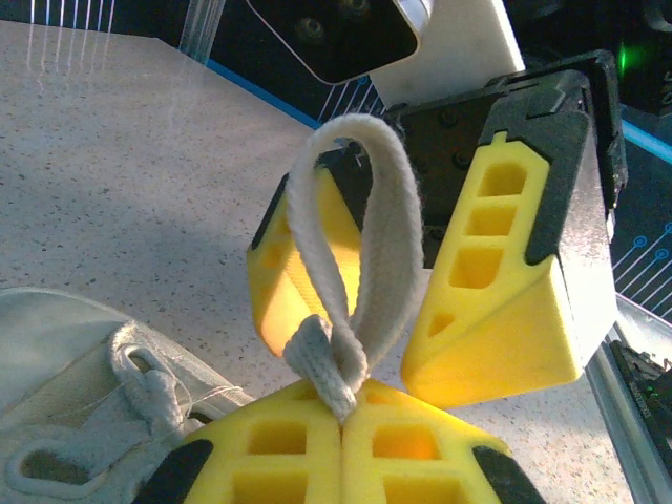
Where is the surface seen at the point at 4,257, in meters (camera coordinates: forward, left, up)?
(0.205, 0.168, -0.003)

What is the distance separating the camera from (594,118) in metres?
0.11

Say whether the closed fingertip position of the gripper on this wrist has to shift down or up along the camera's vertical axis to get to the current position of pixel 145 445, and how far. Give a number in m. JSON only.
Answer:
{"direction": "down", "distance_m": 0.017}

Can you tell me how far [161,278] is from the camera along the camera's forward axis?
243 mm

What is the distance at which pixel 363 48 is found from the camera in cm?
12.2

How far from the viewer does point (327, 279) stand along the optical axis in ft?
0.24

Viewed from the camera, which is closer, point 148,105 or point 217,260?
point 217,260

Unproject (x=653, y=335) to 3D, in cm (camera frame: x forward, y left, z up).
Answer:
(56.6, -44.5, -11.8)

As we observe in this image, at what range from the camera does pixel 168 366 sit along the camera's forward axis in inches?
5.46

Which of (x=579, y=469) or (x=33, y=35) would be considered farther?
(x=33, y=35)

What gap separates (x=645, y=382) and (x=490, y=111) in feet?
1.43

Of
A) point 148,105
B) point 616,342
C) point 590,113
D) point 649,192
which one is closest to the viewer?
point 590,113

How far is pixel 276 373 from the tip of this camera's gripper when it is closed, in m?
0.14

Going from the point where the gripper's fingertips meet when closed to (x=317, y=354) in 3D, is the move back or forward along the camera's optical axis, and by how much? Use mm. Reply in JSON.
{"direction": "back", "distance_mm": 21}

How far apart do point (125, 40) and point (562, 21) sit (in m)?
0.59

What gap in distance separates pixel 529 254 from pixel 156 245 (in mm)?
240

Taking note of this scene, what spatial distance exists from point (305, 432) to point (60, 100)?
0.41 m

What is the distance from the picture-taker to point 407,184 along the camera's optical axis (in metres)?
0.07

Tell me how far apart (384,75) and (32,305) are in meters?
0.14

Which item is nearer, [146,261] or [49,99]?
[146,261]

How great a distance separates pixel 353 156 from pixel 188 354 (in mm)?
98

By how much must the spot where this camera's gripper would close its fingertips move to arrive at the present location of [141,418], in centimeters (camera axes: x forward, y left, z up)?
(2.3, 5.7, -1.4)

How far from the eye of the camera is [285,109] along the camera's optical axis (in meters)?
0.70

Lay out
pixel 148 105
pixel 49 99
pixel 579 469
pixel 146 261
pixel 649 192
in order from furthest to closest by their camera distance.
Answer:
pixel 649 192 → pixel 148 105 → pixel 49 99 → pixel 579 469 → pixel 146 261

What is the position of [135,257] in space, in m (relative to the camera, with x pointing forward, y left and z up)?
(0.247, 0.121, -0.004)

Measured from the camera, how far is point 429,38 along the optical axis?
12.6cm

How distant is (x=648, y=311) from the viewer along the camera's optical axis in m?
0.65
